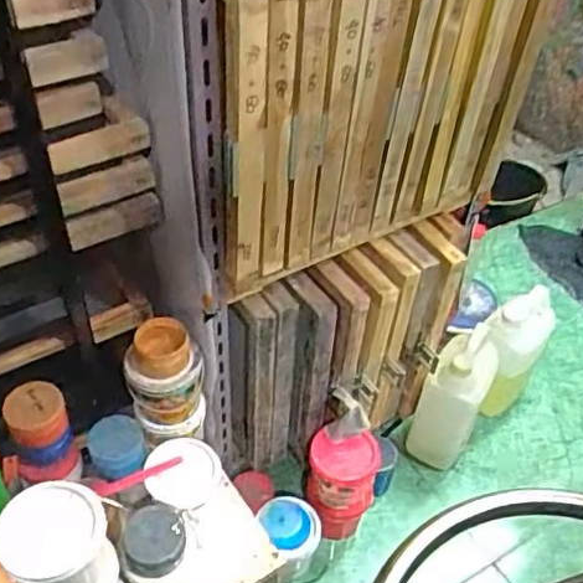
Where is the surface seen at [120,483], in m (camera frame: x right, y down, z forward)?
(-0.293, 0.329, 1.203)

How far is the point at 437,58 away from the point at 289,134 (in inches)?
10.16

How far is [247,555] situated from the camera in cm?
121.2

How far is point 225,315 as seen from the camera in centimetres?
114.6

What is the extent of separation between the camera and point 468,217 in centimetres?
137.8

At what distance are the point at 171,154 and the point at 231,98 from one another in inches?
11.24

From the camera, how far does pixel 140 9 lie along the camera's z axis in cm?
95.3

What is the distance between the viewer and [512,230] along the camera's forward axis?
2249 millimetres

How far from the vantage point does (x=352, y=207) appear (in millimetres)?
1104

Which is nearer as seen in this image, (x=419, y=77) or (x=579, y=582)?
(x=579, y=582)

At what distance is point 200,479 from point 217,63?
2.216 feet

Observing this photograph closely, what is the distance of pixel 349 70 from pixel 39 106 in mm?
407

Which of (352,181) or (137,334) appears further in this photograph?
(137,334)

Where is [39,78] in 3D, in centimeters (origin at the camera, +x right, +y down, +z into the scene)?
(-32.2, -27.1, 90.3)

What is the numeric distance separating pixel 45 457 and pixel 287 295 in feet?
1.58

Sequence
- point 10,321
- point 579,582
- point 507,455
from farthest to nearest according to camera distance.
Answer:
point 507,455 → point 10,321 → point 579,582

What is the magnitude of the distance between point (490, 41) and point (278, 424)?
2.598ft

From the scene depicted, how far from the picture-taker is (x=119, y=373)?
50.09 inches

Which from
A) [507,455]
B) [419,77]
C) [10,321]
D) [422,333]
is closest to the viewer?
[419,77]

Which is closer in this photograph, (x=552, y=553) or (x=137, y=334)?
(x=137, y=334)

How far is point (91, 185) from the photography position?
1.05 m

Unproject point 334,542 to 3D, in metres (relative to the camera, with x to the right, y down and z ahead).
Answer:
(0.089, 0.525, 1.467)

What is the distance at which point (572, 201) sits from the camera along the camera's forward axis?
245.7 cm
